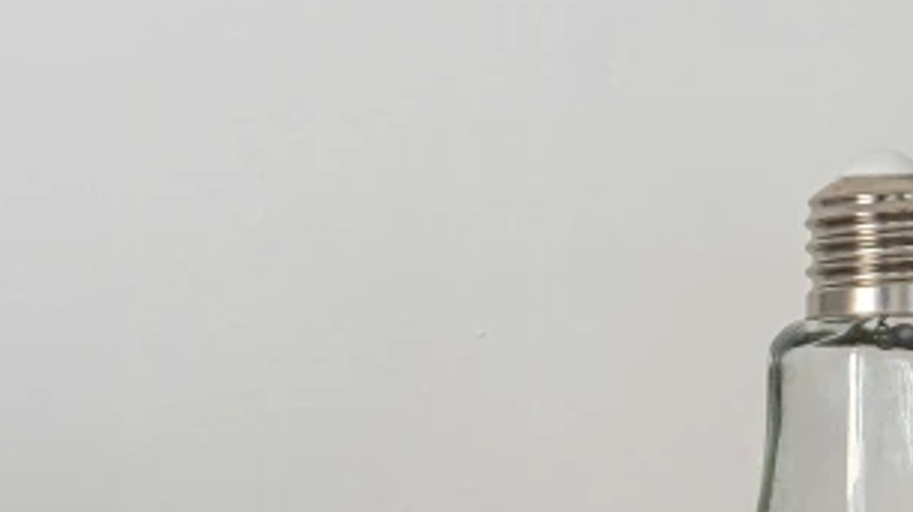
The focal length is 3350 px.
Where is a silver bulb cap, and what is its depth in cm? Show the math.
Location: (881, 244)
Endpoints: (872, 312), (890, 154)
Span in the image = √((890 - 872)² + (312 - 154)²) = 159 px
True span ≈ 3.5 cm
Distance = focal length × true span / span in the image = 3350 × 3.5 / 159 = 73.7 cm
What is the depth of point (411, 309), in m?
0.831
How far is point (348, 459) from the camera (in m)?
0.830
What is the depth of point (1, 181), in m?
0.822
